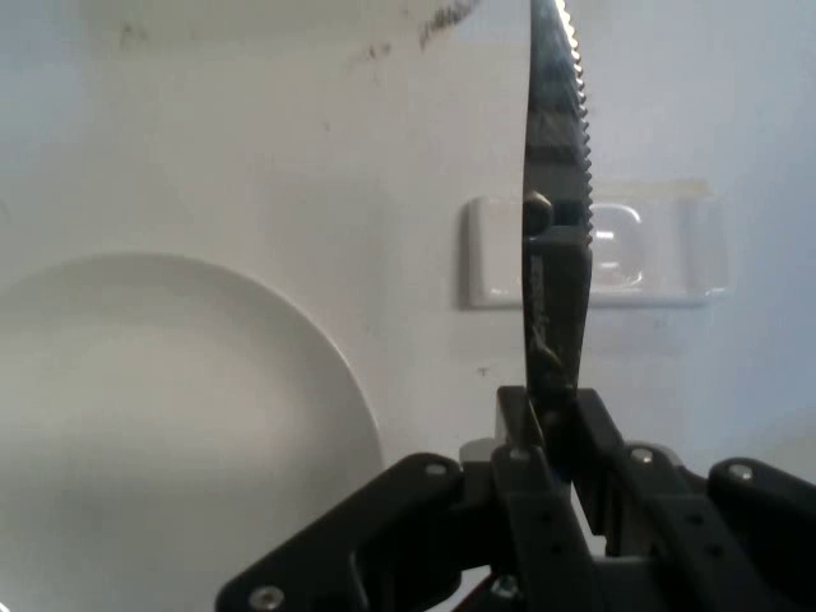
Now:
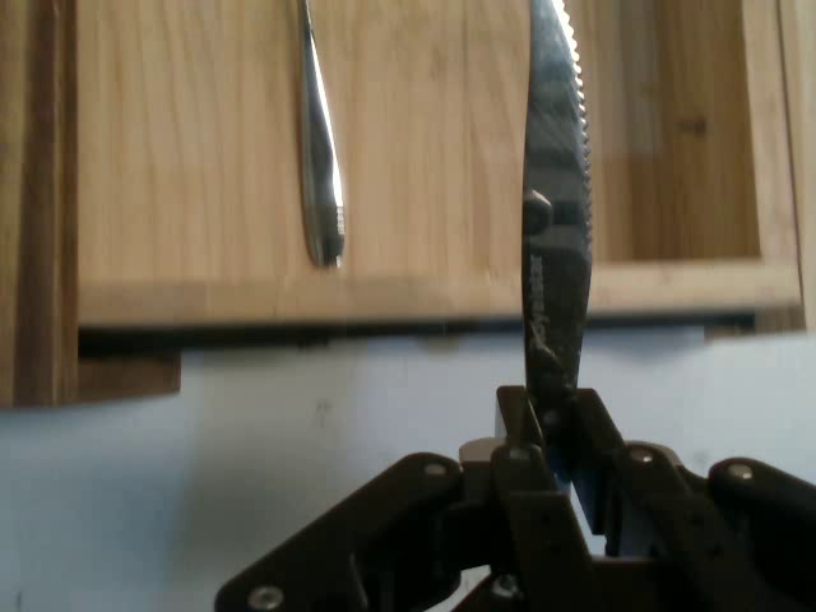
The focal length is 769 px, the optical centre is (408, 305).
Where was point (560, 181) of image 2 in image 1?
moved
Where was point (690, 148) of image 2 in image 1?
out of view
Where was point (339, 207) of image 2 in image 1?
out of view
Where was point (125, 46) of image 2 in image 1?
out of view
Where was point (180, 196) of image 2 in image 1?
out of view
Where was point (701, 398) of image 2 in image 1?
out of view
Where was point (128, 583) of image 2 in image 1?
out of view
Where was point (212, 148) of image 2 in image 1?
out of view
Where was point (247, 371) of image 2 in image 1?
out of view
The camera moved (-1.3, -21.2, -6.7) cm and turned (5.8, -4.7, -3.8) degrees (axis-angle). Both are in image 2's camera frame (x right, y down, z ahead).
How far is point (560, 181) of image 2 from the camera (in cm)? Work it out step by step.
In image 1: it moved, so can't triangulate
Estimated depth ≈ 16.3 cm
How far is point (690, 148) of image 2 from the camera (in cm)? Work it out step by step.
In image 1: out of view, so can't triangulate
Estimated depth ≈ 34.7 cm
